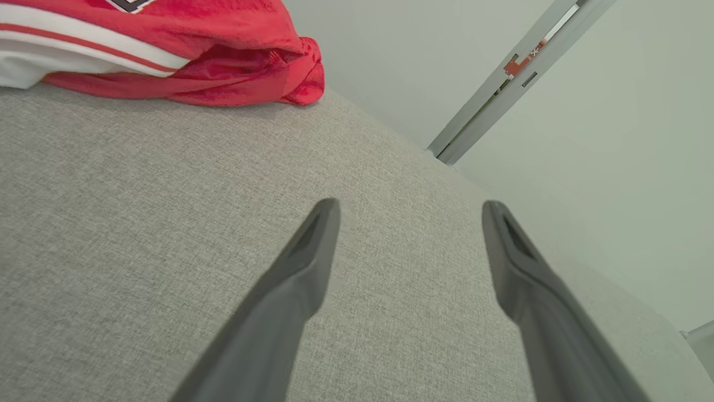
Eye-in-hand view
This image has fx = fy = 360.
Input: Which sits closer to the camera, pixel x=656, y=243 or the garment near x=153, y=36, in this frame?
Output: Closer: the garment near x=153, y=36
Input: Pixel x=711, y=102 — depth? Measure in m.
Output: About 0.588 metres from the camera.
Input: How far does the garment near x=153, y=36 sit from pixel x=656, y=243? Measure in m.
Output: That's roughly 1.067 metres.
Input: How much distance separates the camera from pixel x=109, y=43? Measure in m.
Output: Roughly 0.210 metres from the viewpoint.
Input: At what distance from the camera does pixel x=270, y=296 appear? Measure in m.
Output: The depth is 0.073 metres.
Input: Camera-to-pixel x=643, y=53 range? Measure in m.
Output: The camera is 0.571 metres from pixel x=643, y=53.
